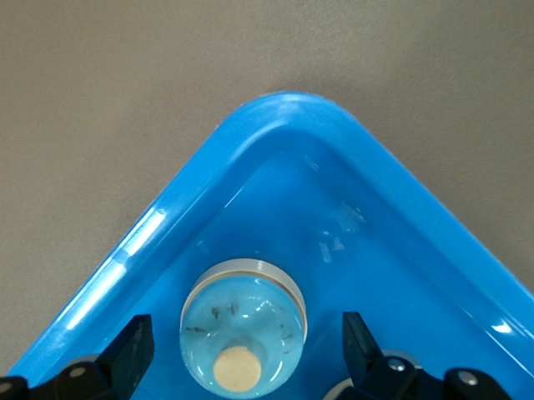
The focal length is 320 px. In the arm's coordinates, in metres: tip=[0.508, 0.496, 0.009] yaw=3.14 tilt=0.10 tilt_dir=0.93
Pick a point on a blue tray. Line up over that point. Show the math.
Blue tray: pixel (289, 187)
Where the gripper would land: (247, 318)
Offset right in the picture ≈ 0.021 m
Offset up in the picture ≈ 0.065 m
Picture right, in the arm's axes = (cos(yaw), sin(yaw)) = (cos(3.14), sin(3.14)) = (-1.000, 0.002)
Picture up, in the arm's axes = (-sin(yaw), cos(yaw)) = (-0.002, -1.000)
Move = offset right × picture right + offset up × picture up = 0.021 × (-1.000, 0.002) + 0.065 × (-0.002, -1.000) = (-0.021, -0.065) m
Goal = tip + move = (0.508, 0.496) + (-0.021, -0.065) = (0.487, 0.431) m
Distance to move = √((-0.021)² + (-0.065)²) = 0.068 m
Lined up already (within 0.02 m)? 0.068 ≥ 0.02, so no
